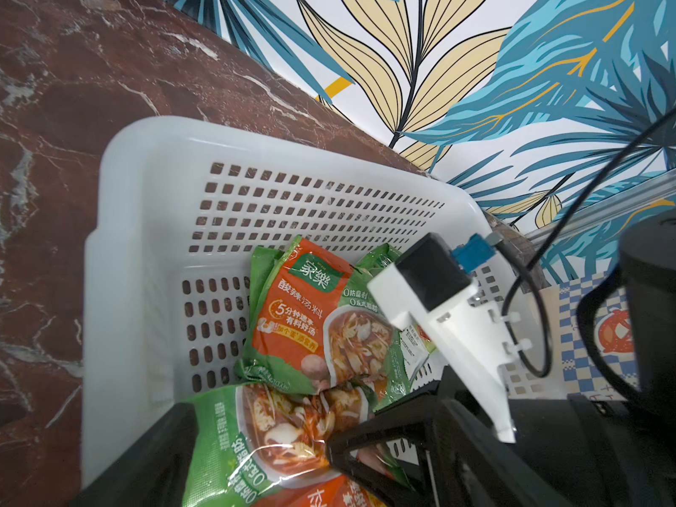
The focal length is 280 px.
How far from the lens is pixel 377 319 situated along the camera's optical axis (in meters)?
0.26

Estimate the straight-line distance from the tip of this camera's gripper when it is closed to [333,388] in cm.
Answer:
11.4

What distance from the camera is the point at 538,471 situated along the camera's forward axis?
5.07 inches

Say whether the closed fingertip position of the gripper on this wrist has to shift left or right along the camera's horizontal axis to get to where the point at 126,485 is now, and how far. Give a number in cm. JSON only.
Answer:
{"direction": "left", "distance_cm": 3.9}

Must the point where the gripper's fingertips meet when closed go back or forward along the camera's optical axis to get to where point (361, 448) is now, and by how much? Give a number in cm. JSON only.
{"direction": "forward", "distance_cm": 8.1}

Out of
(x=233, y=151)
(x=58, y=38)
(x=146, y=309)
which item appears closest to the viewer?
(x=146, y=309)

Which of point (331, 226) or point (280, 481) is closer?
point (280, 481)

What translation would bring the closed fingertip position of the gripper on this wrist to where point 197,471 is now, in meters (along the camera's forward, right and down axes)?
(0.051, -0.068, 0.059)

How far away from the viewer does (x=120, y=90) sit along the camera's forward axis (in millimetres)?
232

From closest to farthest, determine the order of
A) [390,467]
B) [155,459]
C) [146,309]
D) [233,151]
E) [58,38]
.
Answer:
[155,459] < [146,309] < [233,151] < [390,467] < [58,38]

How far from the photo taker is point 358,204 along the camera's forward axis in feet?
0.80

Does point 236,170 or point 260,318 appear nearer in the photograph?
point 236,170

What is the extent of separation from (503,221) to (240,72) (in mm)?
697

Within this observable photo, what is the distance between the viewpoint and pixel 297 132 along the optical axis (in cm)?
35.9

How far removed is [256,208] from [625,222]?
0.86 meters

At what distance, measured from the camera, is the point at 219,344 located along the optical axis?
201 mm

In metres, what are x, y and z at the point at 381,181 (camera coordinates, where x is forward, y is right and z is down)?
(0.231, 0.034, -0.055)

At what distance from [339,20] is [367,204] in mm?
268

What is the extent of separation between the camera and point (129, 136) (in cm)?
12.2

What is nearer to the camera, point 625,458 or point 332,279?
point 625,458

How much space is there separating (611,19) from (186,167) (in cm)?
55.6

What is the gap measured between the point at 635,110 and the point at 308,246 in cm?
62.8

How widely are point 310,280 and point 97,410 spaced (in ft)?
0.52

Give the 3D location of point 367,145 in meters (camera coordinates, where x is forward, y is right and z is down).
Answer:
(0.453, 0.044, -0.159)

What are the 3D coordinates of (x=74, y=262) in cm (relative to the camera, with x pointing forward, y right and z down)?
(16.9, -17.0, 0.5)

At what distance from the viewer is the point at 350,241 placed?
0.28 meters

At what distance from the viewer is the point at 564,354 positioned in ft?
1.10
